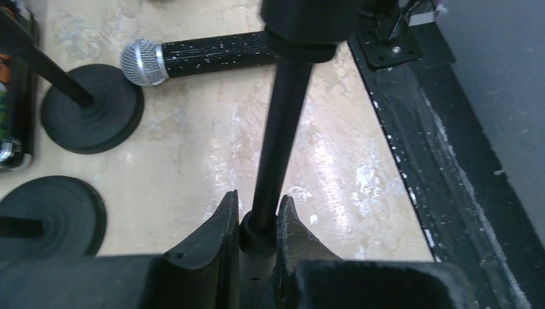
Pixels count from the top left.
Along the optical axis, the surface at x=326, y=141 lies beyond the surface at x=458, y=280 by 0.28 m.
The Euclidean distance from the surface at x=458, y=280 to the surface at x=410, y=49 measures 0.38 m.
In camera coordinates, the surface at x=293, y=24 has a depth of 0.06 m.
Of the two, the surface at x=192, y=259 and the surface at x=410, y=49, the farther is the surface at x=410, y=49.
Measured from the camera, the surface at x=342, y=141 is 0.32 m away.
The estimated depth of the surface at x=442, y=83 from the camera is 0.34 m.
